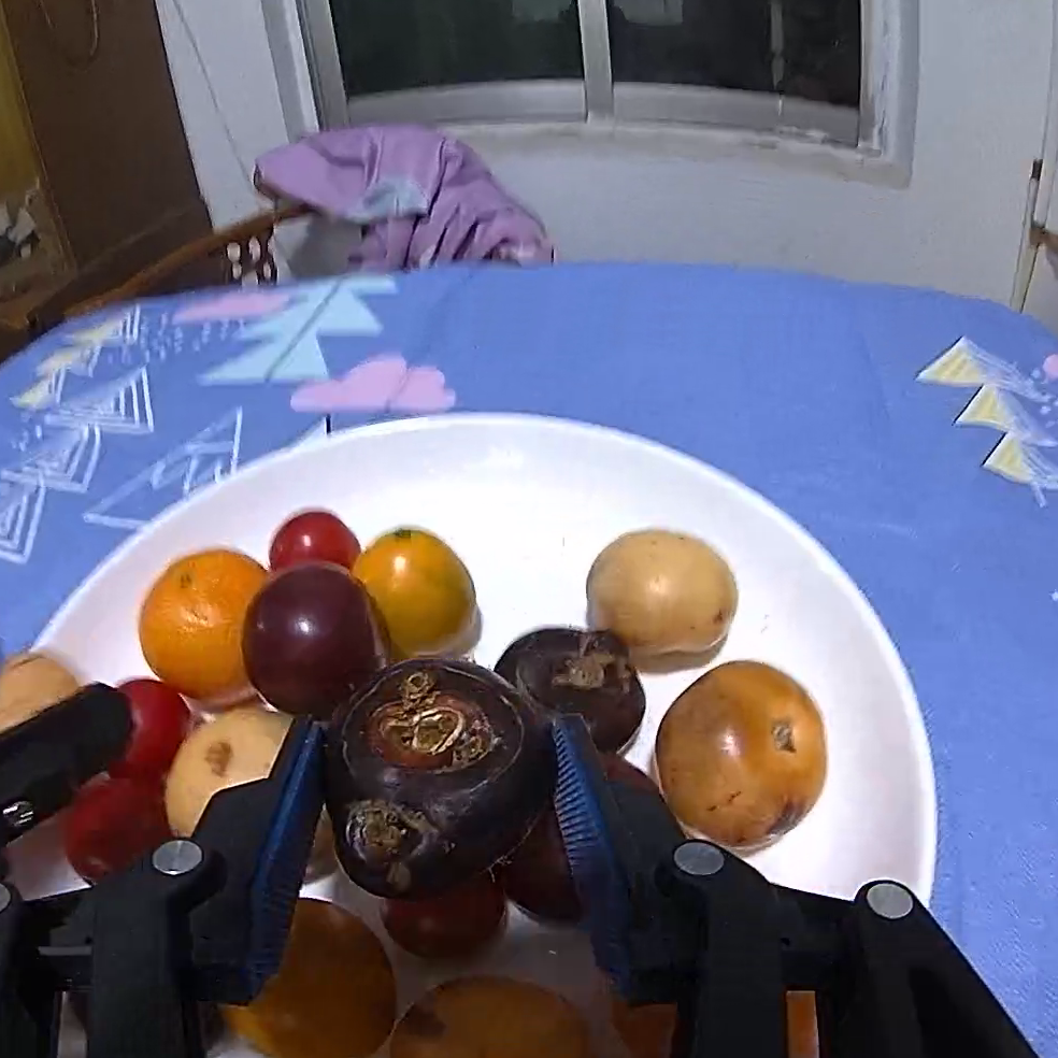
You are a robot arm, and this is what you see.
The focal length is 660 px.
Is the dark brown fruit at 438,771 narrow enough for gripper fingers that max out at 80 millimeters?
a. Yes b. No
a

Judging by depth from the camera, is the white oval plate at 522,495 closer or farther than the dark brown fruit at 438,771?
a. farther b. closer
a

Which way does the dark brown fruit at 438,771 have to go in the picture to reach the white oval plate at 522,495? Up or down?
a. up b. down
a

